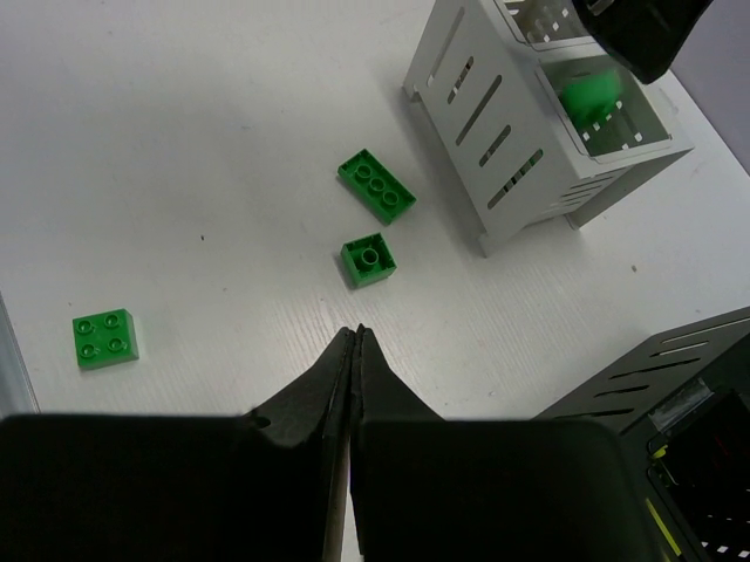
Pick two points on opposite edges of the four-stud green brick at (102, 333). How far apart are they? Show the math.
True span ≈ 3.4 cm
Opposite edges: (99, 314), (109, 364)
Apparent span = sqrt((109 - 99)^2 + (364 - 314)^2) = 51 px
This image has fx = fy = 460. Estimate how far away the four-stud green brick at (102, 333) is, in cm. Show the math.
Depth = focal length * true span / apparent span = 460 * 3.4 / 51 = 30.7 cm
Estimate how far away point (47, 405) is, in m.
0.290
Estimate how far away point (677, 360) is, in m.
0.297
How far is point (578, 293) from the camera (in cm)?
40.8
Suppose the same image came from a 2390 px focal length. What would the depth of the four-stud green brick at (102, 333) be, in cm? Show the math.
Depth = focal length * true span / apparent span = 2390 * 3.4 / 51 = 159.3 cm
